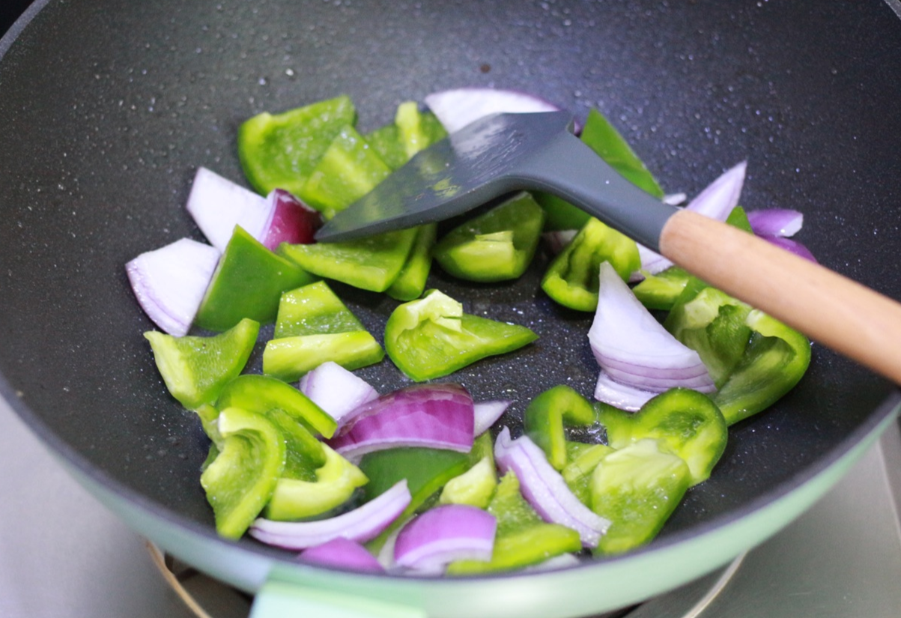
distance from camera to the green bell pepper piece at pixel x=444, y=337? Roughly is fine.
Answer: 18 inches
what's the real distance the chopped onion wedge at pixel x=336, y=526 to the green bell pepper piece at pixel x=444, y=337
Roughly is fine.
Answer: 4 inches
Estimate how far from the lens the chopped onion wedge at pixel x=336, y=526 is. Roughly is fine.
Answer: 15 inches
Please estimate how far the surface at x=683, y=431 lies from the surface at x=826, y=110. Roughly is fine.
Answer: 6 inches
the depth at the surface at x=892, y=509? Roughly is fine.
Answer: 17 inches
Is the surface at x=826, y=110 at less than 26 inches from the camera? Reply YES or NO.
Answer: YES
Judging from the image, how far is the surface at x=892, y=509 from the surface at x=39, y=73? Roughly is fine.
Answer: 13 inches
